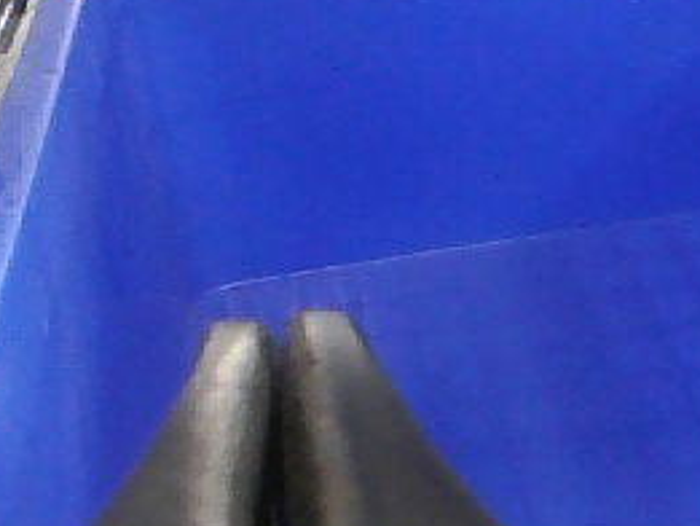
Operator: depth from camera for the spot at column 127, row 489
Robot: 8.8 cm
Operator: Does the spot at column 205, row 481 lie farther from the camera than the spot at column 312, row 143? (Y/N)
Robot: N
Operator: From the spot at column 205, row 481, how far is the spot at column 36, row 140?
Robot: 23.7 cm
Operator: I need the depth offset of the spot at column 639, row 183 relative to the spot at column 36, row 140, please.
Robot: 21.1 cm
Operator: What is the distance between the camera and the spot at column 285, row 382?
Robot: 10.7 cm
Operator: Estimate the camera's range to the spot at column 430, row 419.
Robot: 45.6 cm
